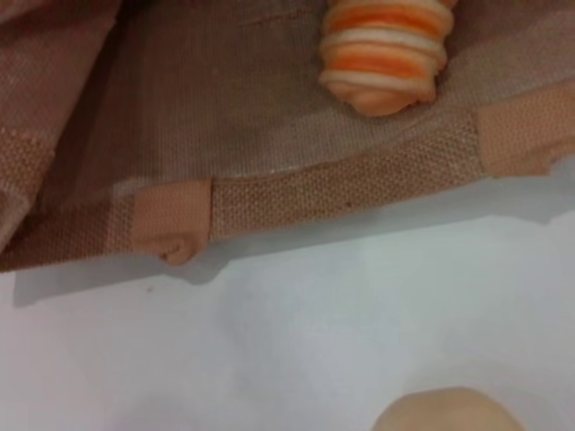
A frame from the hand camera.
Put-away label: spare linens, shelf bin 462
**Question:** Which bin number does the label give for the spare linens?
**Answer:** The label gives bin 462.

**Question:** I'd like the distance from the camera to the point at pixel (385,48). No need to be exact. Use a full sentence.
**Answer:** The point at pixel (385,48) appears at a camera distance of 23 cm.

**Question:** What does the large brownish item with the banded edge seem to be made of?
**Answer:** Woven fabric

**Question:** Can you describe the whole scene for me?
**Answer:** A brownish-pink woven fabric item with a coarse band along its edge lies on a plain white surface. A ridged object with orange and cream stripes rests on the fabric near the top. A smooth, rounded beige object is partly visible at the bottom.

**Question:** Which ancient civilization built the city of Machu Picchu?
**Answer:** The Inca built Machu Picchu.

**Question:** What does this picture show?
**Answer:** It shows a brownish woven fabric item on a white surface, with an orange and cream striped object on the fabric and a rounded beige object at the bottom edge.

